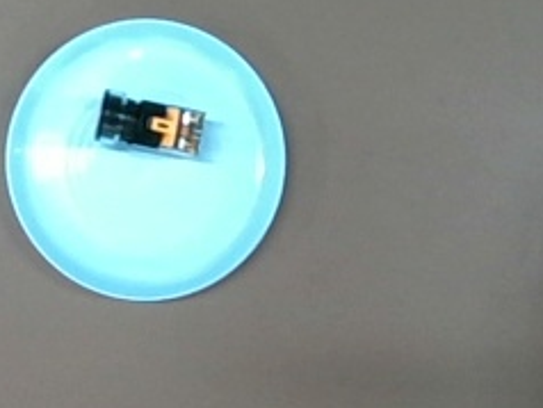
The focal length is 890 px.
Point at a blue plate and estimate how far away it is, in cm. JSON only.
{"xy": [133, 222], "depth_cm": 60.4}
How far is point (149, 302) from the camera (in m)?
0.615
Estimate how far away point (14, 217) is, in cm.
60.9
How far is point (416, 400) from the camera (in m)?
0.622
